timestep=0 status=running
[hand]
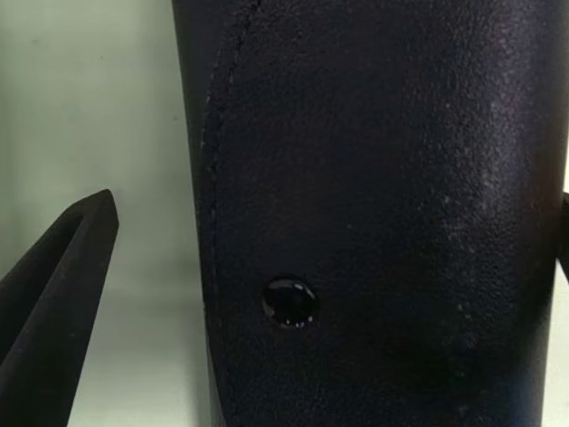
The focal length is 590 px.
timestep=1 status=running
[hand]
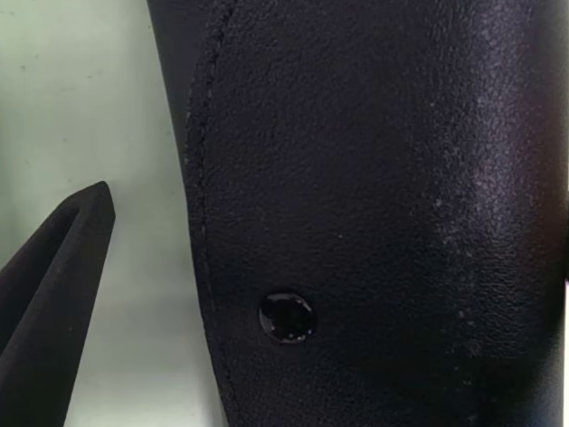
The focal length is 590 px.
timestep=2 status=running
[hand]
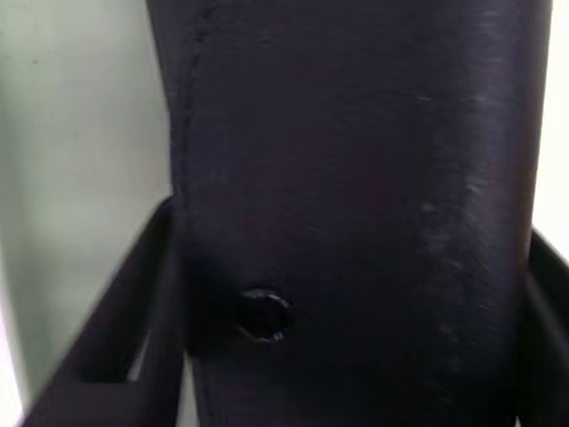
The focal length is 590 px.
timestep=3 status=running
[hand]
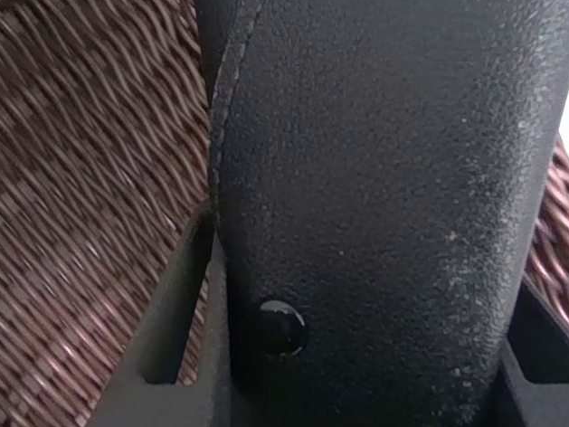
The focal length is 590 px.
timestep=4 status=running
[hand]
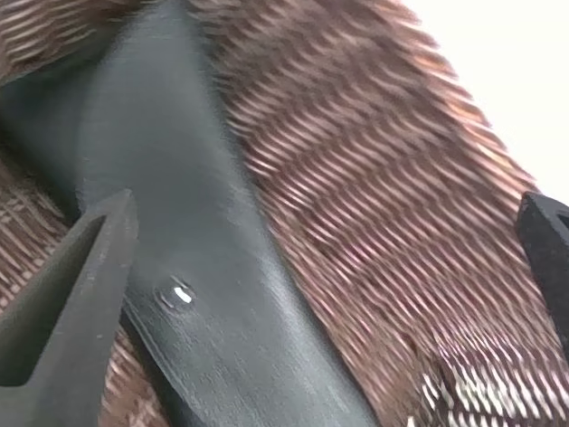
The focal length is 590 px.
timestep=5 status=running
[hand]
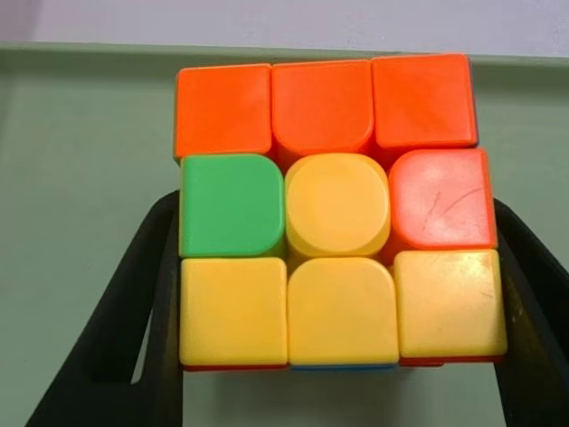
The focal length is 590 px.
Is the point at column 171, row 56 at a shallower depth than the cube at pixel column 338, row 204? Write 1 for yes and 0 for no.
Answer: 0
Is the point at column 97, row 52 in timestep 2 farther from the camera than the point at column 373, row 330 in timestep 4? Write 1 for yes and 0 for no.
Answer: 0
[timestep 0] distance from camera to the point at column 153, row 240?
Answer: Approximately 5.3 inches.
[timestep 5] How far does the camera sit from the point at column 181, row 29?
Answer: Approximately 7.5 inches.
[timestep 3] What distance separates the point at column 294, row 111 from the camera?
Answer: Approximately 2.9 inches.
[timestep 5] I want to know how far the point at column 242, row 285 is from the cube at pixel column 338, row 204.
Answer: Approximately 0.9 inches.
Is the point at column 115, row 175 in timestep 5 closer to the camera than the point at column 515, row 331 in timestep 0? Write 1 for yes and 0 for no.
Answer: 0
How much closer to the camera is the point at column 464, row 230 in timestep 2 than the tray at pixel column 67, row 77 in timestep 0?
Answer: 1.6 inches.
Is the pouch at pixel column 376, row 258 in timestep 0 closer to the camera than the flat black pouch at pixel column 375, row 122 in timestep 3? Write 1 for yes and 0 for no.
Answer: 0
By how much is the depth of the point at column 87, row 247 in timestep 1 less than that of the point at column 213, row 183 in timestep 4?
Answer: 3.8 inches.
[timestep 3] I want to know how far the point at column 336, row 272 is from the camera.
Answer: Approximately 3.2 inches.
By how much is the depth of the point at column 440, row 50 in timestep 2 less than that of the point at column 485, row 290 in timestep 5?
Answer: 1.0 inches.
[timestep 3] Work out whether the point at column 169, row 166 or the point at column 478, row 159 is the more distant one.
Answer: The point at column 169, row 166.
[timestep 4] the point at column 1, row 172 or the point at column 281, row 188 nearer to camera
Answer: The point at column 1, row 172.
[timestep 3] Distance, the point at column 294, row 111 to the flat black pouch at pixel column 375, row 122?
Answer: Approximately 0.4 inches.
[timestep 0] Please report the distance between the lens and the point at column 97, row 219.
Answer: Approximately 4.4 inches.
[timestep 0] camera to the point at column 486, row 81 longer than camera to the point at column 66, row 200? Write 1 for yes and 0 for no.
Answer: 0
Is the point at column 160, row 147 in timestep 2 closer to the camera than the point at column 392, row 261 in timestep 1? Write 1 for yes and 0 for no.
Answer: 0
